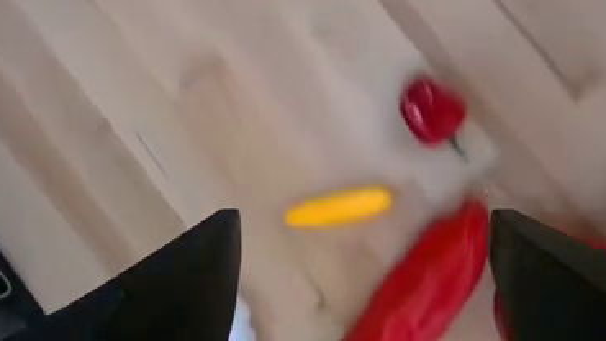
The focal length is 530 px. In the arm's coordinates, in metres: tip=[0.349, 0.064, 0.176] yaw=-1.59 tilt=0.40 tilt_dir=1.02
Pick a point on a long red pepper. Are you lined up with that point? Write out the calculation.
Long red pepper: at (413, 299)
Spot straight below the gripper: (466, 132)
Error right in the image ≈ -0.018 m
Error up in the image ≈ -0.081 m
Image right, in the arm's axes = (cos(yaw), sin(yaw)) = (cos(-1.59), sin(-1.59)) = (-0.019, -1.000)
Image up, in the arm's axes = (-sin(yaw), cos(yaw)) = (1.000, -0.019)
Move = error right × image right + error up × image up = -0.018 × (-0.019, -1.000) + (-0.081) × (1.000, -0.019) = (-0.081, 0.020) m
Goal = tip + move = (0.349, 0.064) + (-0.081, 0.020) = (0.268, 0.084) m
Length of the move = √((-0.081)² + 0.020²) = 0.083 m
Lined up (within 0.02 m)? 0.083 ≥ 0.02, so no
